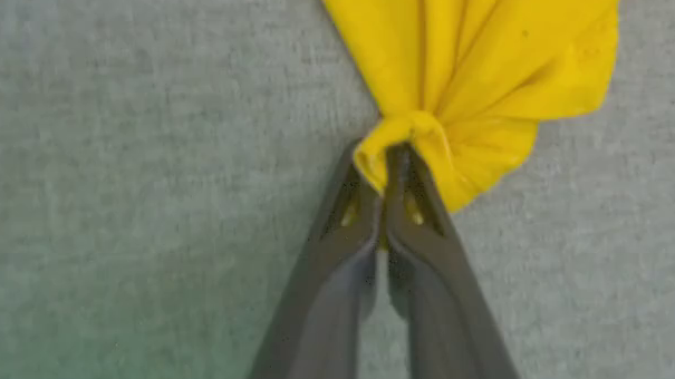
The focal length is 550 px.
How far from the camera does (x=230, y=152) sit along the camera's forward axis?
0.098 meters

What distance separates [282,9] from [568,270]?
0.265 ft

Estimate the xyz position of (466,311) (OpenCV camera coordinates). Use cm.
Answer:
(1.6, 1.5, 6.9)

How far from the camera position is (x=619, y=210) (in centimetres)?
11.9

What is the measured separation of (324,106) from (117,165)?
37 mm

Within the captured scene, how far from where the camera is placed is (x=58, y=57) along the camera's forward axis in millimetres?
90

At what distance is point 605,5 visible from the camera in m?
0.110

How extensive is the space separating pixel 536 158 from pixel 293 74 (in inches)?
2.11

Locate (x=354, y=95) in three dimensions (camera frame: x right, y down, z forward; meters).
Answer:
(0.003, -0.018, 0.104)

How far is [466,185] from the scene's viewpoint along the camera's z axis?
10.7 cm

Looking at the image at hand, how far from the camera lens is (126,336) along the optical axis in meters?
0.097

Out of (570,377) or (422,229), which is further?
(570,377)

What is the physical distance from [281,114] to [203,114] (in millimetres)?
14

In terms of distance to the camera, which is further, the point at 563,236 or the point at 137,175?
the point at 563,236

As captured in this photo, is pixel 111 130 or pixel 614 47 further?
pixel 614 47

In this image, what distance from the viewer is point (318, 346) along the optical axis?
6.8 centimetres

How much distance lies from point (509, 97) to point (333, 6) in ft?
0.132

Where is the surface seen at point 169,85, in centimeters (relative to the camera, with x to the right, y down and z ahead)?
(-2.9, -1.8, 9.5)

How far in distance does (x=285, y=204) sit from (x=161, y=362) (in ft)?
0.113

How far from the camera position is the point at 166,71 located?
9.5 cm

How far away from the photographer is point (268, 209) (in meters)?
0.101
